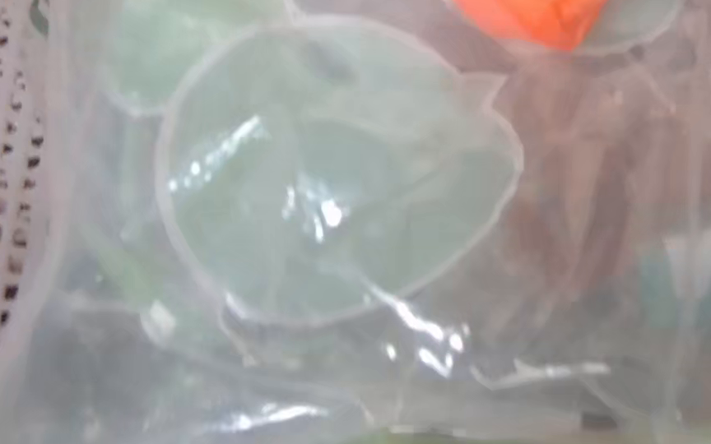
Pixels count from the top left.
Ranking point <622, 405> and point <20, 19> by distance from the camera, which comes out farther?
point <20, 19>
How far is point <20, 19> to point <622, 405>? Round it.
11 inches
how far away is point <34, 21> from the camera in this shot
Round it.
11 inches
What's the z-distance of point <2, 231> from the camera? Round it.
11 inches
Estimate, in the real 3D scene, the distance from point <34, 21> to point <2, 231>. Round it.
3 inches
